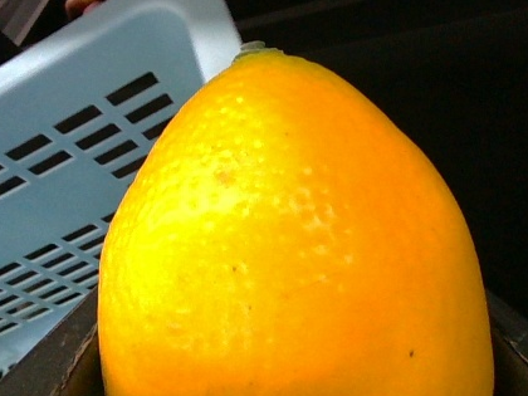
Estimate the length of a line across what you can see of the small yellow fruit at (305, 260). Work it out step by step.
Physical size ≈ 5.5 cm
Edges: (102, 260), (477, 260)
Apparent size = 477 - 102 = 375 px
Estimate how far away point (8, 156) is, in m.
0.24
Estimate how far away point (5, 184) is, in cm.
26.8
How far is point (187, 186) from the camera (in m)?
0.07
